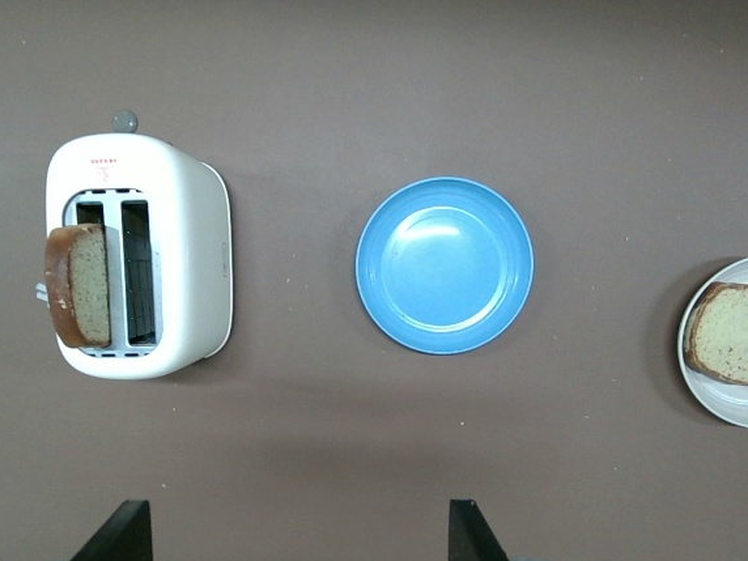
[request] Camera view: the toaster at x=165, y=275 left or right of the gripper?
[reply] Left, no doubt.
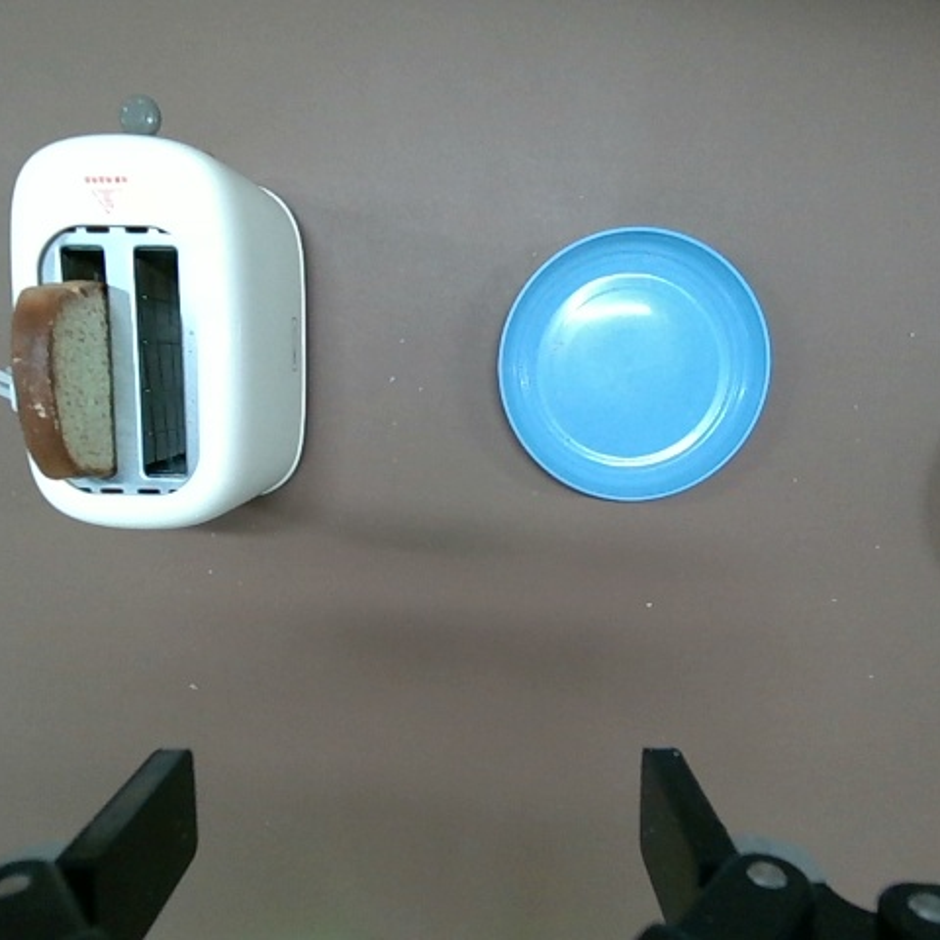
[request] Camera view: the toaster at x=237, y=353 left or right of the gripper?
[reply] Left, no doubt.
